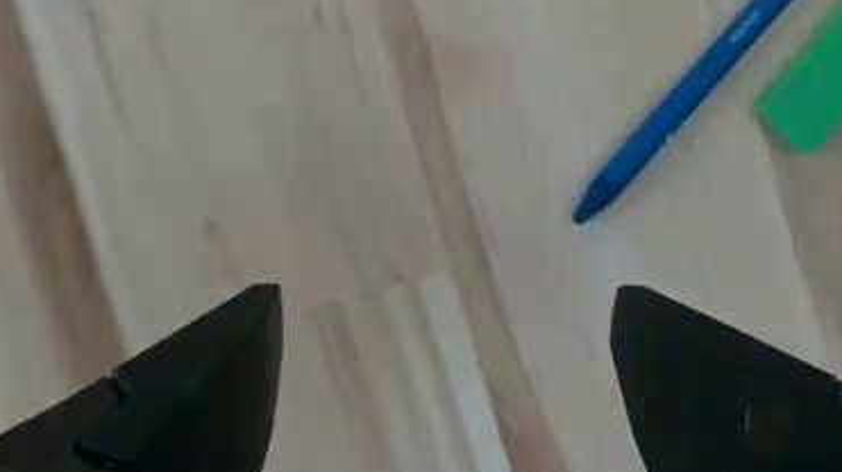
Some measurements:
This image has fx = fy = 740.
### Which side border of the image, right or left, has less space between it and the blue stick located at (686,98)?
right

### In a 180-degree rotated copy of this photo, is the gripper to the left of the green eraser located at (834,69)?
no

### If the green eraser located at (834,69) were knocked directly away from the blue stick located at (686,98), would it slide toward the right or left edge of the picture?
right

